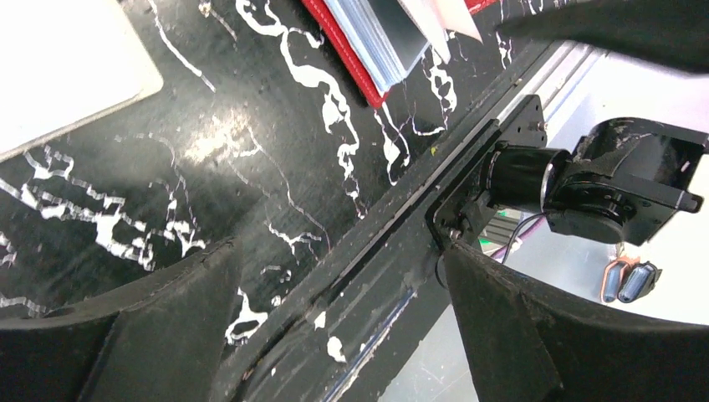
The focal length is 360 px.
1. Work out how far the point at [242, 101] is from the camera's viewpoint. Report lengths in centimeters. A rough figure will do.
20cm
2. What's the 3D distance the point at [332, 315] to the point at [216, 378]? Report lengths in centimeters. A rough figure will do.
9cm
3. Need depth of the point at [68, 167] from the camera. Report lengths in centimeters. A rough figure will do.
16cm
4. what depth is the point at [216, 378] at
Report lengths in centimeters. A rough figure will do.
22cm
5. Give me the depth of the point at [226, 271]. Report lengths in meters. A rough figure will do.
0.13m
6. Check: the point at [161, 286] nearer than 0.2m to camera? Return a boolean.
true
